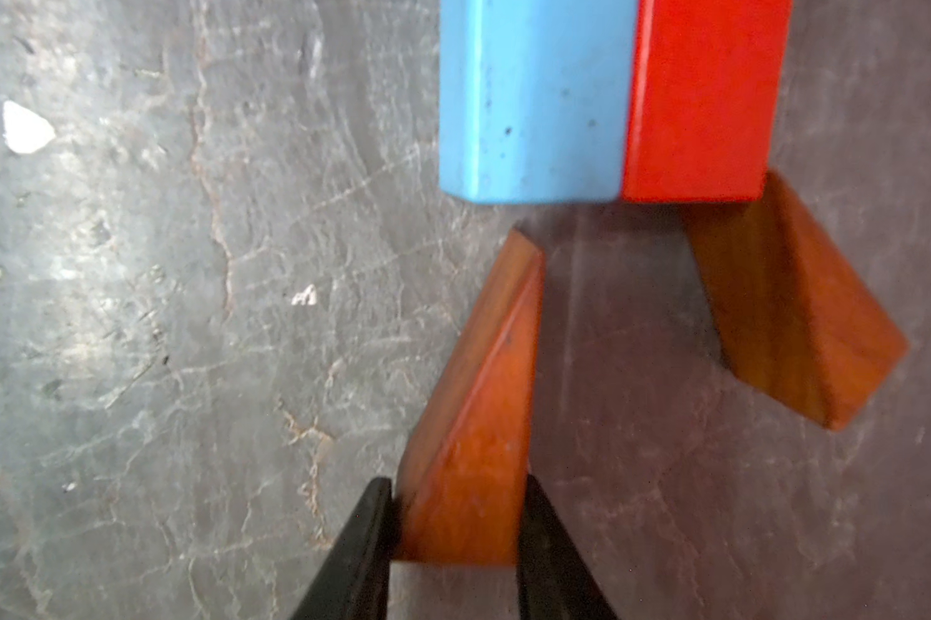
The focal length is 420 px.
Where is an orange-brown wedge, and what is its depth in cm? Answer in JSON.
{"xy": [794, 311], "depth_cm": 9.3}
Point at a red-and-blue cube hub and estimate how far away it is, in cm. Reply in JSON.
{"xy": [618, 45], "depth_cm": 6.9}
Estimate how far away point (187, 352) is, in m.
0.09
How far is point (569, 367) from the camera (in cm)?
11.4
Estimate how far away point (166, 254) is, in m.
0.09
